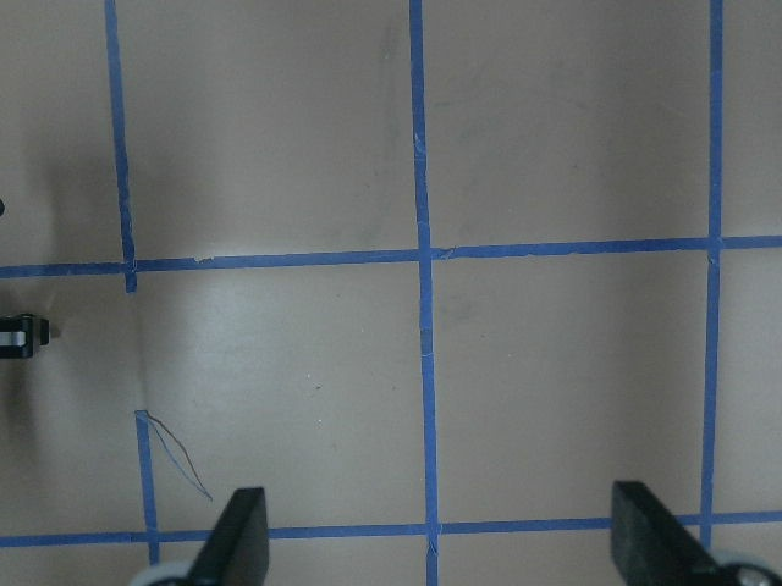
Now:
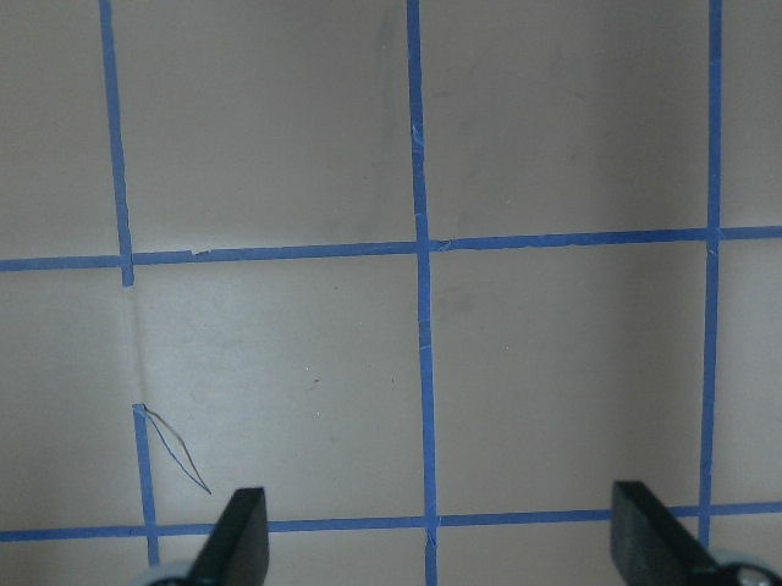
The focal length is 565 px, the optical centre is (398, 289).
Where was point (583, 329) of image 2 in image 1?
[584, 337]
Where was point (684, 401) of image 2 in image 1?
[685, 409]
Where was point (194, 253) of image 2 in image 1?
[198, 260]
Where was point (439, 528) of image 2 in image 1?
[440, 535]
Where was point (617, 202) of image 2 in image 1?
[618, 211]
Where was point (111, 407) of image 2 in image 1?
[114, 413]
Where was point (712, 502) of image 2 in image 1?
[714, 511]
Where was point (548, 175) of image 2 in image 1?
[549, 184]
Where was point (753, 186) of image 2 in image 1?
[754, 195]
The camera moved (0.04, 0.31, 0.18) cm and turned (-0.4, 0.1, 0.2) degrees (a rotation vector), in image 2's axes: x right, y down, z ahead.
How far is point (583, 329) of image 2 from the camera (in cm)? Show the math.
In image 1: (584, 337)
Lens distortion: small
Corrected for the turn = (584, 337) rotated by (0.4, -0.1, -0.2) degrees = (583, 332)
Disparity in y = 332 - 329 = 3 px, too small to triangulate
Depth by eye: about 47.3 cm
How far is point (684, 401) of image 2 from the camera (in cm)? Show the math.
In image 1: (685, 409)
Lens distortion: small
Corrected for the turn = (685, 409) rotated by (0.4, -0.1, -0.2) degrees = (684, 404)
Disparity in y = 404 - 401 = 3 px, too small to triangulate
Depth by eye: about 48.1 cm
